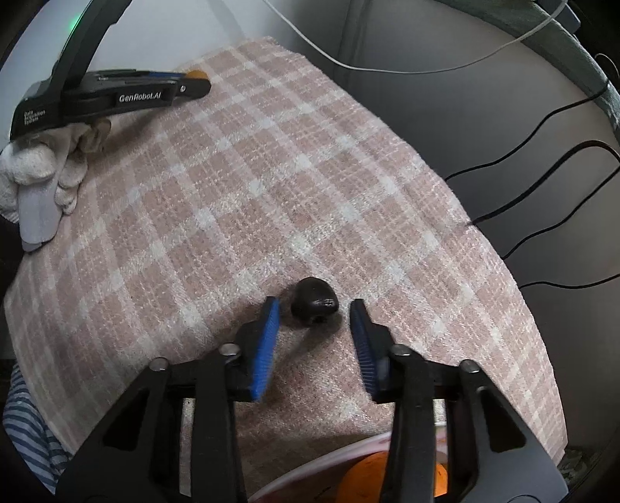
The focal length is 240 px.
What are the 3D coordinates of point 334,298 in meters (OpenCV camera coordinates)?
(0.011, 0.027, 0.118)

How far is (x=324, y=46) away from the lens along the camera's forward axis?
29.2 cm

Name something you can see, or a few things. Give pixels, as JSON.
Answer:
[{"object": "striped sleeve", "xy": [27, 433]}, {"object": "pale bowl", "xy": [310, 470]}, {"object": "orange fruit", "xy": [368, 478]}]

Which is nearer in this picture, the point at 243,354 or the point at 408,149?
the point at 243,354

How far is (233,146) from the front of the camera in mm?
159

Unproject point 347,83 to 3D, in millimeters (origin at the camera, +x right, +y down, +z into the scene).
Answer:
(61, -285, 349)

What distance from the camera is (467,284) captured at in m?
0.15

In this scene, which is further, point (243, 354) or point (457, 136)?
point (457, 136)

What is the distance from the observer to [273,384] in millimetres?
116

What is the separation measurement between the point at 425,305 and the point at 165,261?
6.61 inches

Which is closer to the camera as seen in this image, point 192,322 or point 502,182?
point 192,322

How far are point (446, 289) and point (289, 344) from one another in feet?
0.36

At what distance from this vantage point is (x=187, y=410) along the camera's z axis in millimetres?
102

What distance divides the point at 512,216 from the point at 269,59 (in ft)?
1.17

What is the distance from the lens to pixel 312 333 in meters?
0.13

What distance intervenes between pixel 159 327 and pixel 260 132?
0.15 metres

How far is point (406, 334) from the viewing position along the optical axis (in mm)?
132

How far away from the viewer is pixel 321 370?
0.12 meters
